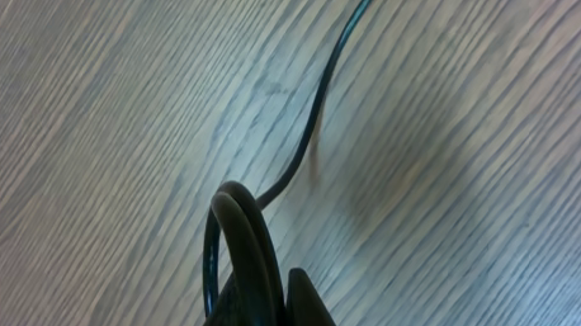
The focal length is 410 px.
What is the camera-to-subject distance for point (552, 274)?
0.831 ft

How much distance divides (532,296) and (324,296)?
4.94 inches

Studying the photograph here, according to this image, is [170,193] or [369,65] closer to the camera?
[369,65]

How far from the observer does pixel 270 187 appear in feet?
0.879

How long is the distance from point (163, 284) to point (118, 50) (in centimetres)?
16.2

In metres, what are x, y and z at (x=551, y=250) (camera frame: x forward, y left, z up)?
(0.252, -0.156, -0.052)

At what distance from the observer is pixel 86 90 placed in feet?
0.908

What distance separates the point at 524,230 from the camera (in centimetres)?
25.3

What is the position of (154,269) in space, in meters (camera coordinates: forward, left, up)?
(0.281, 0.093, -0.072)

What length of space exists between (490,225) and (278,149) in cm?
13.8

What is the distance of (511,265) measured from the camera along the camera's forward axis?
25.5 centimetres

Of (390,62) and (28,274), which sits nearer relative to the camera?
(390,62)

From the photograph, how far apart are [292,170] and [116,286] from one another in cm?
14.7

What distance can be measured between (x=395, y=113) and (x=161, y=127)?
0.500 feet

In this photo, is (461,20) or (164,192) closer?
(461,20)

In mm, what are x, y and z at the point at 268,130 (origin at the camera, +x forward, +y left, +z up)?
(265, 14, 22)

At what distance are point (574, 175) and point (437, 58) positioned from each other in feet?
0.348

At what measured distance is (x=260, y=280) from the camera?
0.076 metres

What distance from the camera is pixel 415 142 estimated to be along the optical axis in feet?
0.839

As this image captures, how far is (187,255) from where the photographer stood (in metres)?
0.278

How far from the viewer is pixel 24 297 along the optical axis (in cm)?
29.4
